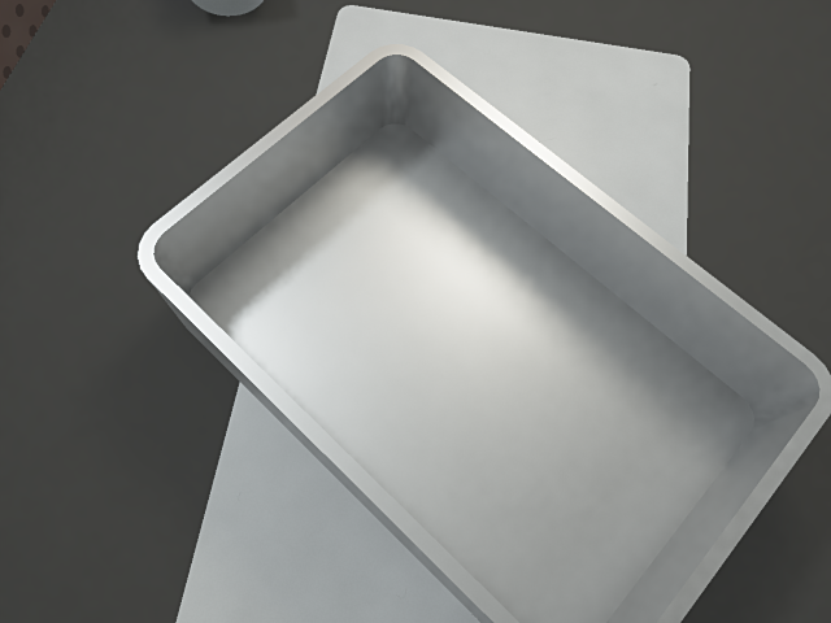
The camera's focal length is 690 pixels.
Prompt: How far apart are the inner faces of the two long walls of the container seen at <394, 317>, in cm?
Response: 16.5

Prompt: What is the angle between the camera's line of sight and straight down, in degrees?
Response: 22

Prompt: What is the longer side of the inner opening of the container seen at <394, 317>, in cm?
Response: 26.1

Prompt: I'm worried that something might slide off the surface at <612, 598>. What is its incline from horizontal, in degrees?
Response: 1

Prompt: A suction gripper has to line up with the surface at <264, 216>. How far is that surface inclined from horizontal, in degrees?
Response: 89

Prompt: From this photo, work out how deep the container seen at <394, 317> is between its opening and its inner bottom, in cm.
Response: 5.8

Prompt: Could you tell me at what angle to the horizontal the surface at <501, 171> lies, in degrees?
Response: 90

